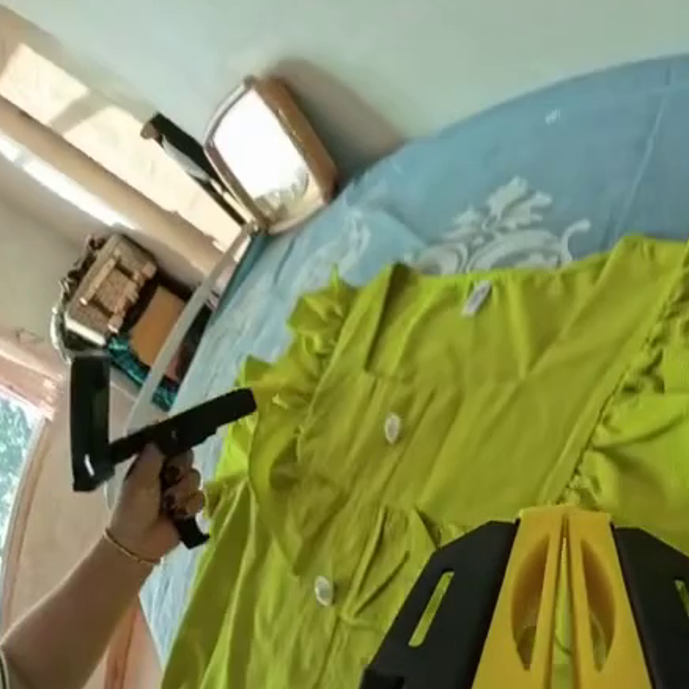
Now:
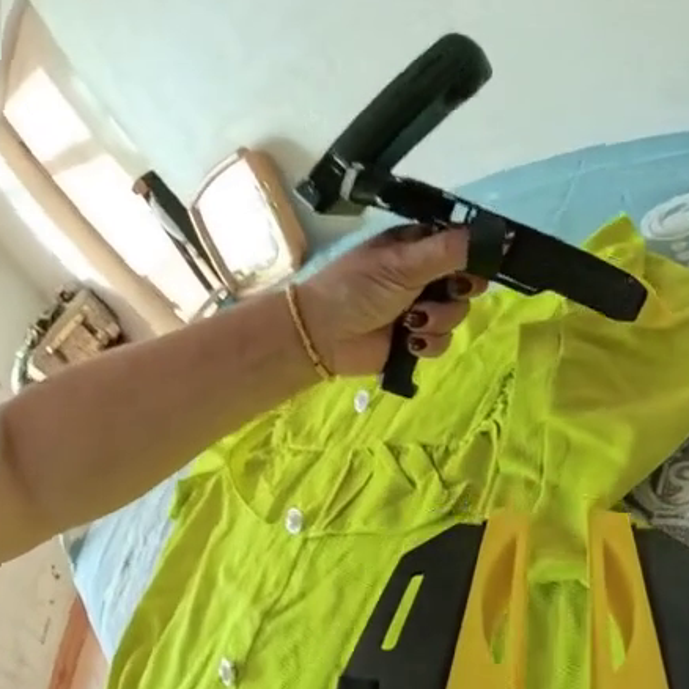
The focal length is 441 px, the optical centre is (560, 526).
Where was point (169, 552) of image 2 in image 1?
[202, 576]
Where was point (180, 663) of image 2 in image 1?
out of view
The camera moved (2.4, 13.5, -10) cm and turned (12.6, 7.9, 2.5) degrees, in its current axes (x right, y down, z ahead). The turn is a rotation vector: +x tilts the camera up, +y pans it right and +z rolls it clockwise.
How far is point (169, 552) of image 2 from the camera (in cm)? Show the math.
In image 1: (202, 576)
Lens distortion: too large to triangulate
Estimated depth ≈ 45.5 cm
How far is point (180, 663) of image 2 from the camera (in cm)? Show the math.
In image 1: out of view, so can't triangulate
Estimated depth ≈ 35.8 cm
